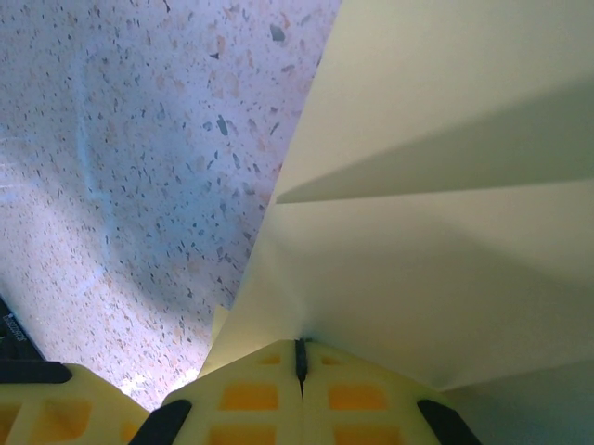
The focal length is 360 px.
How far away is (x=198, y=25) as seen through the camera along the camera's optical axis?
86mm

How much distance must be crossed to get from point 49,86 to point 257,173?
124 millimetres

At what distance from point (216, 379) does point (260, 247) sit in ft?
0.112

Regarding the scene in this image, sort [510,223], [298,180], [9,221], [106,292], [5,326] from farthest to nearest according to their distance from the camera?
[5,326]
[9,221]
[106,292]
[298,180]
[510,223]

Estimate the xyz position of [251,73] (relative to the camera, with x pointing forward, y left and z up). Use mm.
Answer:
(80, 10, 34)

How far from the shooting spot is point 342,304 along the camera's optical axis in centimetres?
8.0

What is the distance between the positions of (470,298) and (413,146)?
0.028 meters

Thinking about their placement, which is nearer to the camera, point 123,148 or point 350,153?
point 350,153

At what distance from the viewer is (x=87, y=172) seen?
15.0cm

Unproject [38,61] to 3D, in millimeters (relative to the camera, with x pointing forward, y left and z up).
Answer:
(152, 110, 70)

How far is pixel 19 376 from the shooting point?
0.083 m

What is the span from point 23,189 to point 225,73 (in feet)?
0.657

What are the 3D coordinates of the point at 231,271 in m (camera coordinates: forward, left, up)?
(0.104, 0.019, -0.013)

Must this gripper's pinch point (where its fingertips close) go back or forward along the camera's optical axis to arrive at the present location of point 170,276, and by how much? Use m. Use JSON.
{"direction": "forward", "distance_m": 0.036}

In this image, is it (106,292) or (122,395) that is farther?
(106,292)

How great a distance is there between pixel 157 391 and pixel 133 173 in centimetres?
10.4

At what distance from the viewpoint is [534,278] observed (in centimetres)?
5.5

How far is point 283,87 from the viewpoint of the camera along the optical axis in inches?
2.97

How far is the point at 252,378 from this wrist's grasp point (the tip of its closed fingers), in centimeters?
2.5

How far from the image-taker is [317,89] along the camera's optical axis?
2.77 inches

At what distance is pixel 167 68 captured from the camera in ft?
0.321

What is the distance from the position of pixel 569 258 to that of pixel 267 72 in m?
0.064

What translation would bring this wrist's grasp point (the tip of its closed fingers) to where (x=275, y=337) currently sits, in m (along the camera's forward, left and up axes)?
(0.006, 0.008, 0.004)

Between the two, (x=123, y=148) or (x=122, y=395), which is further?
(x=123, y=148)

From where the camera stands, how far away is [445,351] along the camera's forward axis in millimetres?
67

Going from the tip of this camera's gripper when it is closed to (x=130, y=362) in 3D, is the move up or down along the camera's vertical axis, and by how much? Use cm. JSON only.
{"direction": "down", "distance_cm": 3.4}

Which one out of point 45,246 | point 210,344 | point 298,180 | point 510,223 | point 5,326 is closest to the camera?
point 510,223
